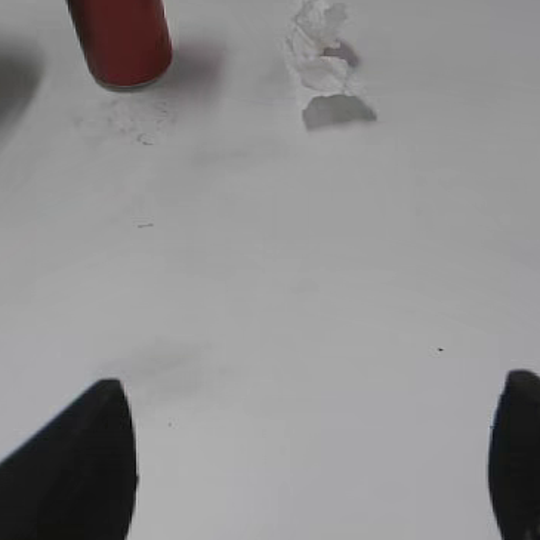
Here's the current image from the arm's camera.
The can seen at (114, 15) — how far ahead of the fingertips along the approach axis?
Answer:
Looks like 0.328 m.
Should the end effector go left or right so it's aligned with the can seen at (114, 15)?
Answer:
I'm going with left.
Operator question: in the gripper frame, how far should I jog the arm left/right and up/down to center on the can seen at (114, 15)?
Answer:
The gripper should go 0.104 m to the left and 0.042 m up.
